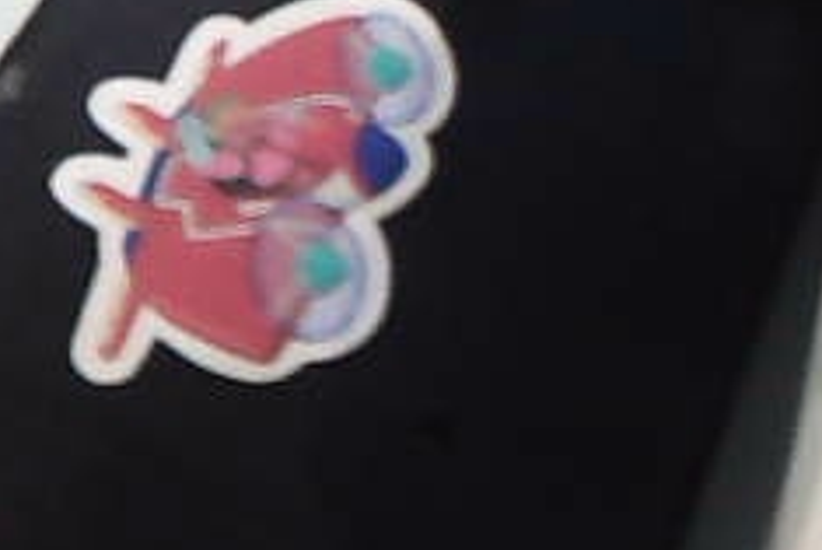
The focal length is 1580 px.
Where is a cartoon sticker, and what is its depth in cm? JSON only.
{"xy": [253, 180], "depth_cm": 15.5}
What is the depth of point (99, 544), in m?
0.138
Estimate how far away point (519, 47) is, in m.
0.167
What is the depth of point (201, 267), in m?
0.150
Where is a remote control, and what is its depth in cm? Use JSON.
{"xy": [386, 520], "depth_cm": 14.4}
